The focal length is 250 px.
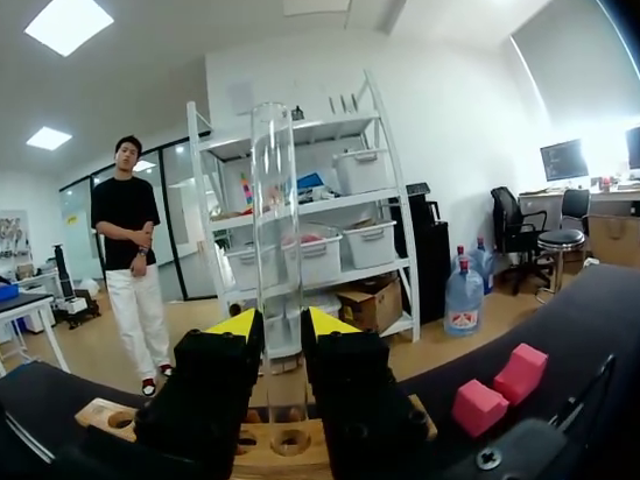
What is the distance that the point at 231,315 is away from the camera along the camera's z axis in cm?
130.5

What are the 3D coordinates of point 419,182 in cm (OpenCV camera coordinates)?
(80.5, -44.4, 182.8)

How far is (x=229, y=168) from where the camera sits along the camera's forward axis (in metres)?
1.689

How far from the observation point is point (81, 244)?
290.6 centimetres

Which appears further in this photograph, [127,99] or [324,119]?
[127,99]

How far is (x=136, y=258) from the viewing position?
1189 mm

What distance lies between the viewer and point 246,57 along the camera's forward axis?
63.68 inches

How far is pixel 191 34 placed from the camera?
1.299m

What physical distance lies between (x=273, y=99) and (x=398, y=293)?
5.520 feet

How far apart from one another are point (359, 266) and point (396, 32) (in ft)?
7.018

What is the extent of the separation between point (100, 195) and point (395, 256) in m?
1.869

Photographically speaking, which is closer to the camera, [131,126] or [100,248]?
[131,126]

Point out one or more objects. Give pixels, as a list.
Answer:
- clear glass test tube (275, 207)
- wooden rack (282, 445)

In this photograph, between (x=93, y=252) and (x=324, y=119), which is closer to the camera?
(x=324, y=119)

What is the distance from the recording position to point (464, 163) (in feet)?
5.941

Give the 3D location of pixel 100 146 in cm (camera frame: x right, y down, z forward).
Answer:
(-352.7, -148.2, 258.8)

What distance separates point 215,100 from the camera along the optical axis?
163.3cm

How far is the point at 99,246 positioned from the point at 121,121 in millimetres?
2107
